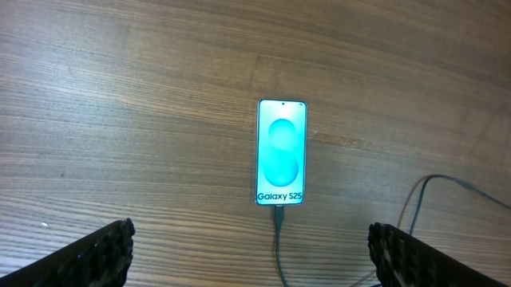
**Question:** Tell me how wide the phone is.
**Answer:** About 0.068 m.

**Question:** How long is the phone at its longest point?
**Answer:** About 0.143 m.

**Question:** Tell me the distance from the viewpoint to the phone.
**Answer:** About 0.356 m.

